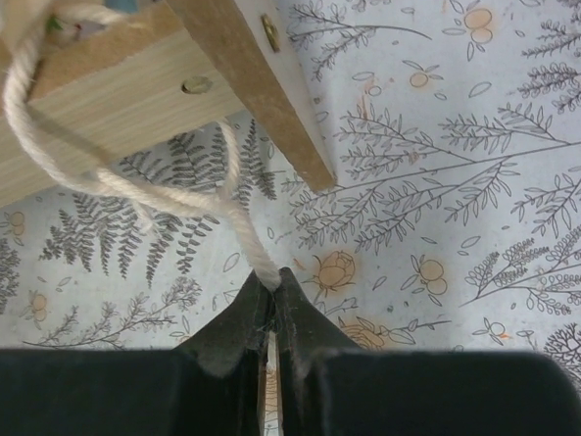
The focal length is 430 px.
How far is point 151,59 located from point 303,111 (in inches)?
2.63

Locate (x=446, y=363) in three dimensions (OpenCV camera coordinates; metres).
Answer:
(0.012, 0.011, 0.033)

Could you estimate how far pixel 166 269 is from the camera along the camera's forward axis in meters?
0.23

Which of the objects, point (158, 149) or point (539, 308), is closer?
point (539, 308)

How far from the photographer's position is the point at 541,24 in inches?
8.28

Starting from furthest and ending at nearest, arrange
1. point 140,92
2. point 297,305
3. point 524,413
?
point 140,92
point 297,305
point 524,413

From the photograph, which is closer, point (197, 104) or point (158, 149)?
point (197, 104)

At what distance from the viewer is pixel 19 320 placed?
0.25 m

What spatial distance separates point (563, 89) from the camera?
201 millimetres

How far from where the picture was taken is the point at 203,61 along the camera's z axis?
0.404 ft

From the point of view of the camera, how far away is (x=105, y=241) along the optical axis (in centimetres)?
24.9

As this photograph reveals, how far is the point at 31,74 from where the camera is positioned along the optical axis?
0.389ft

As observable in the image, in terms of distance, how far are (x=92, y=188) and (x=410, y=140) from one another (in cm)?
14.9

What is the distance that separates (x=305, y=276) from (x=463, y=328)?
76mm

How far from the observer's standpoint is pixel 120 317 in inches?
9.25

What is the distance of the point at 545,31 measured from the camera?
209 mm

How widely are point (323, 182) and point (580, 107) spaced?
121 mm

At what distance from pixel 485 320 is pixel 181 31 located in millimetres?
167

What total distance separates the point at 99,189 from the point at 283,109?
0.237 ft

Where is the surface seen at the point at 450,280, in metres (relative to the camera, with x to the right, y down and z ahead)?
(0.073, 0.029, 0.196)

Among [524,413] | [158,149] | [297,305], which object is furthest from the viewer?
[158,149]

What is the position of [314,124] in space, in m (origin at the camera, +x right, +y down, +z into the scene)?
(0.011, -0.043, 0.199)
